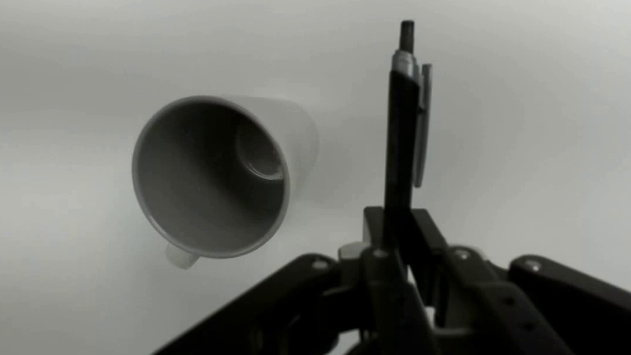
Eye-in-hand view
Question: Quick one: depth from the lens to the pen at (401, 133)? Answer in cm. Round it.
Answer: 16 cm

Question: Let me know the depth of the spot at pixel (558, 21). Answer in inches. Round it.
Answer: 11 in

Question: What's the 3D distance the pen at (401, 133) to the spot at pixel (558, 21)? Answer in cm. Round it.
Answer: 20 cm

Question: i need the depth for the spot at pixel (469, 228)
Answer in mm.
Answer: 330 mm

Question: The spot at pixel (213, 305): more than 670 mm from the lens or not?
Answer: No

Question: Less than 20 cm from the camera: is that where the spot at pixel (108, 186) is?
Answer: No

